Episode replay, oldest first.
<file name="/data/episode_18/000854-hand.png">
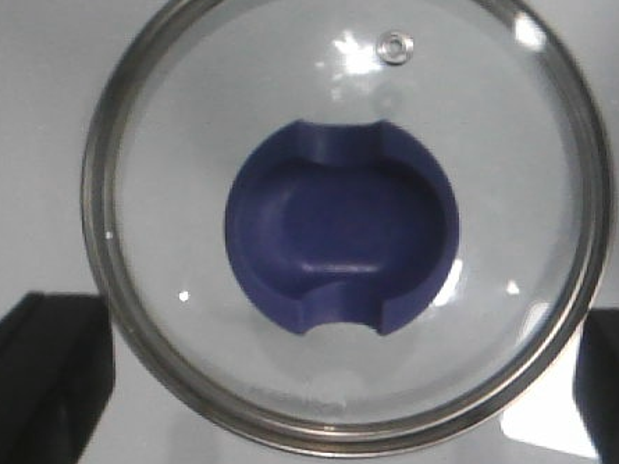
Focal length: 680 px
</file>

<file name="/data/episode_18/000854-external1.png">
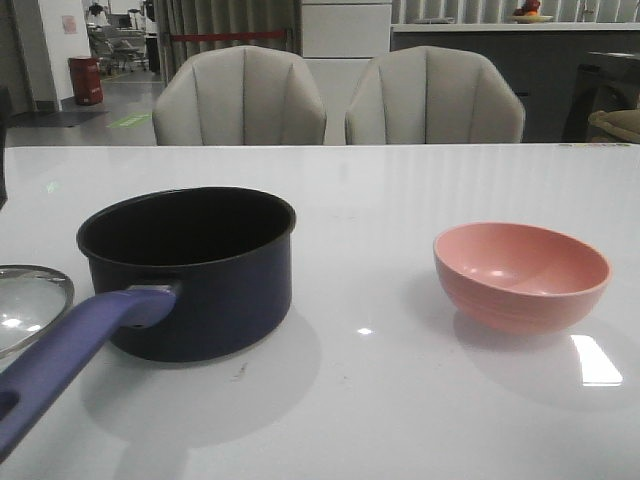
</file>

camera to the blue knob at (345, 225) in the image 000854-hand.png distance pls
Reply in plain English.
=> Close to 186 millimeters.
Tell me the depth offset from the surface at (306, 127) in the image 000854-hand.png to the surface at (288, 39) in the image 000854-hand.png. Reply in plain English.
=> Roughly 50 millimeters.
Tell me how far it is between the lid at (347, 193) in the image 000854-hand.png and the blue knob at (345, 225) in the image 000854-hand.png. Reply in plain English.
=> Roughly 9 millimeters.
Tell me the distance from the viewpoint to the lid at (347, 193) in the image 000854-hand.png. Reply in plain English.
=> It's about 185 millimeters away.
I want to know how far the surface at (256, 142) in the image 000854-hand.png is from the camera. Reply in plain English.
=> The surface at (256, 142) in the image 000854-hand.png sits about 233 millimeters away.
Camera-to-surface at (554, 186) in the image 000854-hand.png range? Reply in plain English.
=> 229 millimeters.
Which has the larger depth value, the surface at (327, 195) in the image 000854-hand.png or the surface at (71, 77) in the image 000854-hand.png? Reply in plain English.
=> The surface at (71, 77) in the image 000854-hand.png, by depth.
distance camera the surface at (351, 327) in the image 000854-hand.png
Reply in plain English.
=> Roughly 242 millimeters.
